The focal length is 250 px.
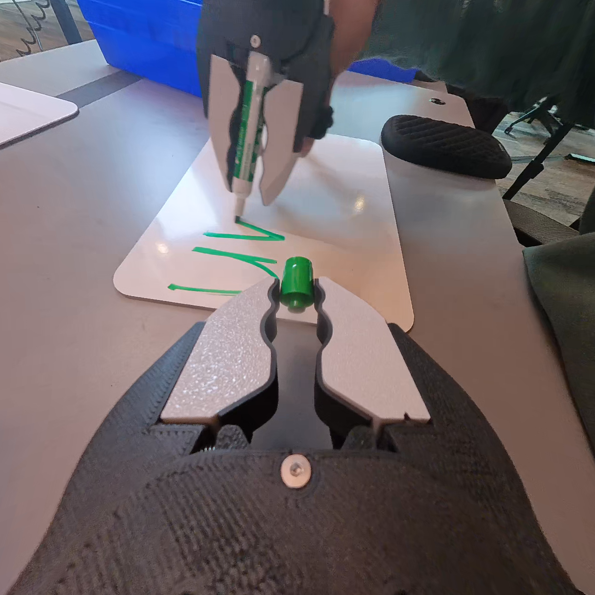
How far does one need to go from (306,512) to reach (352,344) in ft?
0.162

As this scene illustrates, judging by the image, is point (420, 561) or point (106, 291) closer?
point (420, 561)

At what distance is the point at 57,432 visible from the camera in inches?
5.18

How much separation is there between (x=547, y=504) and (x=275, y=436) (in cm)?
15.2

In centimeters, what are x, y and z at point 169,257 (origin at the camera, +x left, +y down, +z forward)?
(10.4, -3.3, 20.6)

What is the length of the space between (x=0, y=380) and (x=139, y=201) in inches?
6.77

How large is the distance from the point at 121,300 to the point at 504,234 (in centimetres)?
37.2

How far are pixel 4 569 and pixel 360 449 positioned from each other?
0.525 feet

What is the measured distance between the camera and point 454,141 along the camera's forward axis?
36.1cm

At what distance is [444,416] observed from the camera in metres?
0.064

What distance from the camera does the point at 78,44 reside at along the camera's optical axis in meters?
0.476

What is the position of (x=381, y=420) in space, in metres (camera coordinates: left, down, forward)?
(-0.021, 0.031, 0.063)

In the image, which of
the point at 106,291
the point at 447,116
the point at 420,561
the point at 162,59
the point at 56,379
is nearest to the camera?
the point at 420,561

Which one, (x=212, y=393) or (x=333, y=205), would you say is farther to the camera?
(x=333, y=205)

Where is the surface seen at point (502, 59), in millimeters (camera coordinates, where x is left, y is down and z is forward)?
(-174, -201, 215)

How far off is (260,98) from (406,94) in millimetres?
521

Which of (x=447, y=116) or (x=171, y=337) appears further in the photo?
(x=447, y=116)

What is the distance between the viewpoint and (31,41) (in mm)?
2267

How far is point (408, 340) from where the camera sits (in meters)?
0.088

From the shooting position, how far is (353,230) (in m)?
0.253

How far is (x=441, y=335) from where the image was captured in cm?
19.4

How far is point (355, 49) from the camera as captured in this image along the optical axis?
0.190 meters

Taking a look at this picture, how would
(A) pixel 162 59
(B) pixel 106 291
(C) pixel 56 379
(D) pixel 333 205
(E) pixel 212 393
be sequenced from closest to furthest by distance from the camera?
1. (E) pixel 212 393
2. (C) pixel 56 379
3. (B) pixel 106 291
4. (D) pixel 333 205
5. (A) pixel 162 59
